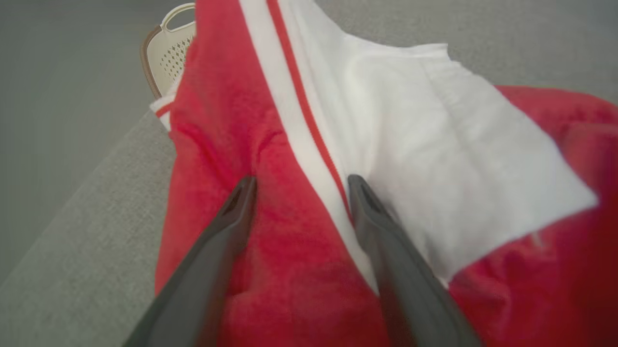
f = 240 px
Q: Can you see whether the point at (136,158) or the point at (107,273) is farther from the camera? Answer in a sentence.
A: It would be the point at (136,158).
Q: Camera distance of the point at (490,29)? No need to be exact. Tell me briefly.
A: About 0.15 m from the camera.
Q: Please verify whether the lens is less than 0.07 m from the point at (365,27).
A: No
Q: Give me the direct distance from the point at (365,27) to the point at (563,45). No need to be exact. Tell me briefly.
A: Roughly 0.12 m.
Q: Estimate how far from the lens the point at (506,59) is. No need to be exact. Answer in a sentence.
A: The point at (506,59) sits about 0.13 m away.
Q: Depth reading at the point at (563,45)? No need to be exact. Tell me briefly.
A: Close to 0.14 m.
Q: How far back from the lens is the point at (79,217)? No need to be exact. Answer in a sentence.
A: It's roughly 0.12 m from the lens.
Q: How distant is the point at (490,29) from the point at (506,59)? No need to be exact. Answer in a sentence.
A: It comes to 0.03 m.
